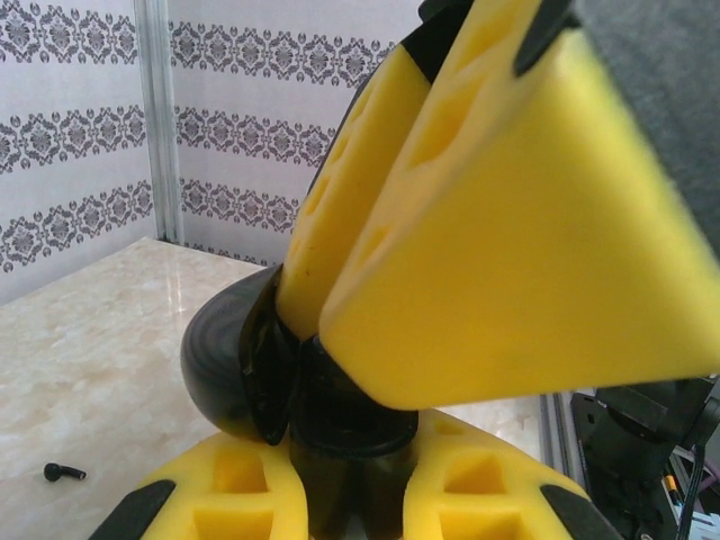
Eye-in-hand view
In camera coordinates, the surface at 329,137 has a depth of 73.1 cm.
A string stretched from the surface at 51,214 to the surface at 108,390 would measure 33.8 cm.
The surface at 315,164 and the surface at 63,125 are 38.0 cm apart.
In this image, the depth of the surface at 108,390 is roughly 47.6 cm.
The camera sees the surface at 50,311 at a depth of 59.6 cm.
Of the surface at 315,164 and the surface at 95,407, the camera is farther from the surface at 315,164.
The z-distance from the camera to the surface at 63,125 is 64.4 cm.
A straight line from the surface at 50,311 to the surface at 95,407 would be 22.3 cm long.
